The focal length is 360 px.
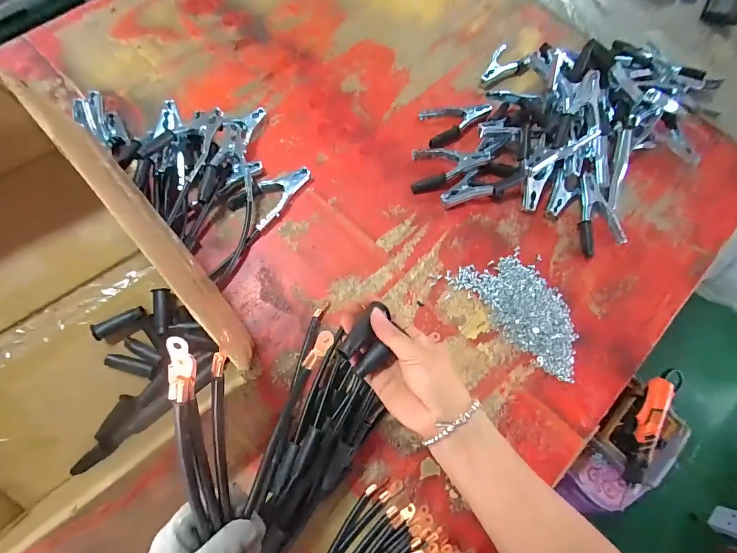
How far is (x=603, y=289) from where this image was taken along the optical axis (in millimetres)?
629

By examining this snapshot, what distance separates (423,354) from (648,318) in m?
0.521

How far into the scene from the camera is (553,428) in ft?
1.785

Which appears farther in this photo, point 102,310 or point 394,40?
point 394,40

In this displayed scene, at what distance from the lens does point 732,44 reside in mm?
811

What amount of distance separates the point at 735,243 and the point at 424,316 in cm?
175.0

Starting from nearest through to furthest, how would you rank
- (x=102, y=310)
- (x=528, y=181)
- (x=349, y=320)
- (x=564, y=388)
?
(x=349, y=320) → (x=102, y=310) → (x=564, y=388) → (x=528, y=181)

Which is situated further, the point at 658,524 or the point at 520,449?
the point at 658,524

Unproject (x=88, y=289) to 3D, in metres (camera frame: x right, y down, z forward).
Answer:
(-0.383, 0.018, 0.496)

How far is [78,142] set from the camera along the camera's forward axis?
1.303 ft

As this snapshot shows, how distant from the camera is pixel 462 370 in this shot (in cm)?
57.2

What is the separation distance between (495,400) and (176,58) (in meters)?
0.867

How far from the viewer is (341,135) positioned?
0.688 m

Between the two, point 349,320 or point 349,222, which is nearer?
point 349,320

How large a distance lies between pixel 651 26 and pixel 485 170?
628 millimetres

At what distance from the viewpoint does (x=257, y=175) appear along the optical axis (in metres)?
0.649

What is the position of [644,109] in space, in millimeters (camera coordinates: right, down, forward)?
(519, -315, 681)

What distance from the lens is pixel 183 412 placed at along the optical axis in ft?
0.794

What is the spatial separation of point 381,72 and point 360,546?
81.6 cm

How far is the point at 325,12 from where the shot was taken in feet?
2.550

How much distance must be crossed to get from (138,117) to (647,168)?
0.984 meters

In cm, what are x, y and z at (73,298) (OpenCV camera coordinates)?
(-40.0, 3.0, 49.2)

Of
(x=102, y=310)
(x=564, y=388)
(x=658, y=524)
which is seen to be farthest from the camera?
(x=658, y=524)
